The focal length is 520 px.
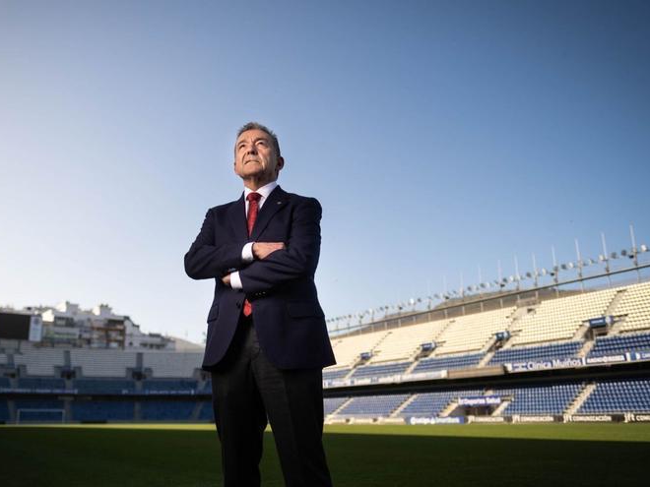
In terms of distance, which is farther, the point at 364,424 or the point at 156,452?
the point at 364,424

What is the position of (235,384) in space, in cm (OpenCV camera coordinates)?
(-49, 78, 285)

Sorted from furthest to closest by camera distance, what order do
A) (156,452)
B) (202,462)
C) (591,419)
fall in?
(591,419) > (156,452) > (202,462)

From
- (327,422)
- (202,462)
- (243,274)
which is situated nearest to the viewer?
(243,274)

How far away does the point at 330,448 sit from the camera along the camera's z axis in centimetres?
1474

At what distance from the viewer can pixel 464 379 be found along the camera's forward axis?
1660 inches

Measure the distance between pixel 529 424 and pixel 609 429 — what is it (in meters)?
9.86

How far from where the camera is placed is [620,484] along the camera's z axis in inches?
252

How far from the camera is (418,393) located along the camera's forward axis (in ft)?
152

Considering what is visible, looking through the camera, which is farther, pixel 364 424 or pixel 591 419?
pixel 364 424

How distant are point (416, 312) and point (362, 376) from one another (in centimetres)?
1295

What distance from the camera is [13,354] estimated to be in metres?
60.7

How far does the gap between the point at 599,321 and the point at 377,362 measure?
20.9 m

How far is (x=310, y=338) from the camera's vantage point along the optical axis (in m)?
2.86

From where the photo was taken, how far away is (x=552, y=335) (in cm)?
4114

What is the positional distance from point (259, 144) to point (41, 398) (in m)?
66.2

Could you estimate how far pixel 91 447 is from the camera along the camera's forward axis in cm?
1557

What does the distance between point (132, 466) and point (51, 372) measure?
6032 cm

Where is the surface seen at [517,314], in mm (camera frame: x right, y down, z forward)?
(16889, 6261, 47612)

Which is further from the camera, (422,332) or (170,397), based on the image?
(170,397)

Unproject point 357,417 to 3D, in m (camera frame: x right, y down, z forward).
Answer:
(2.79, 15.58, 47.01)

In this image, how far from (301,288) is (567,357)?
37905mm

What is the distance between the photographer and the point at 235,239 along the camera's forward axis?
327cm
